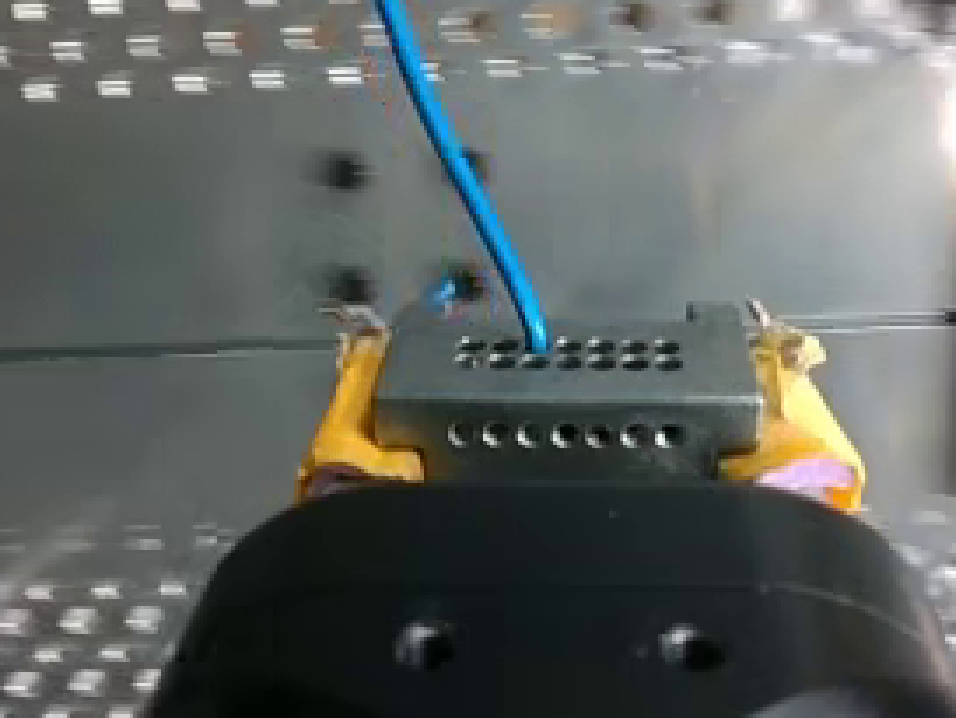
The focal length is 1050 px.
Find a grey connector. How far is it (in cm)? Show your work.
Pixel: (562, 404)
Endpoints: (379, 388), (758, 388)
Size in pixels = 758 - 379 = 379 px
Real size ≈ 4.4 cm
Depth = focal length · real size / size in pixels = 1050 · 4.4 / 379 = 12.2 cm
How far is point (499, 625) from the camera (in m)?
0.074
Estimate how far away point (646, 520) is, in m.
0.083
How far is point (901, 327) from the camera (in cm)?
27.4
